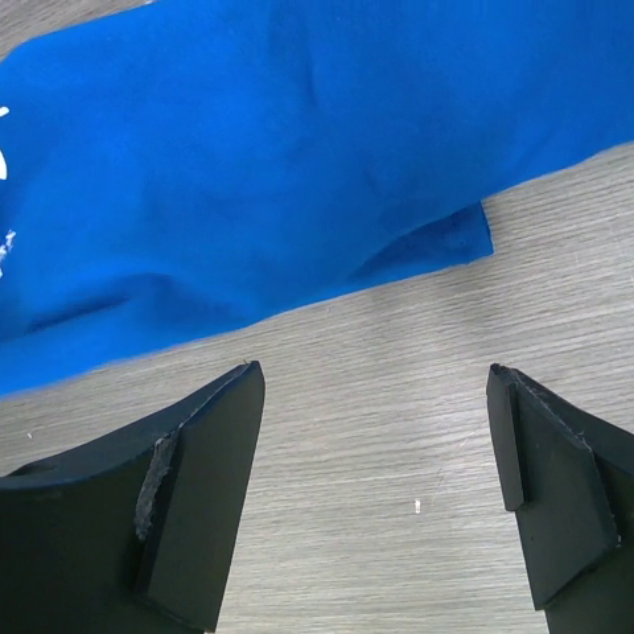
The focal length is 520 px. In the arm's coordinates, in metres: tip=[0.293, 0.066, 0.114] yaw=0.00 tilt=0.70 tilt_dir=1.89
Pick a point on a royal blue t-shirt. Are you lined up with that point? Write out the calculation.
Royal blue t-shirt: pixel (205, 168)
Where the gripper would land if lowered straight down: (434, 311)
Offset right in the image ≈ -0.094 m
Offset up in the image ≈ 0.063 m
Image right, in the arm's axes = (cos(yaw), sin(yaw)) = (cos(0.00), sin(0.00)) = (1.000, 0.000)
Image up, in the arm's axes = (-sin(yaw), cos(yaw)) = (0.000, 1.000)
Move = offset right × image right + offset up × image up = -0.094 × (1.000, 0.000) + 0.063 × (0.000, 1.000) = (-0.094, 0.063) m
New position = tip + move = (0.293, 0.066) + (-0.094, 0.063) = (0.199, 0.129) m
Length of the move = √((-0.094)² + 0.063²) = 0.113 m
Lined up (within 0.02 m)? 0.113 ≥ 0.02, so no
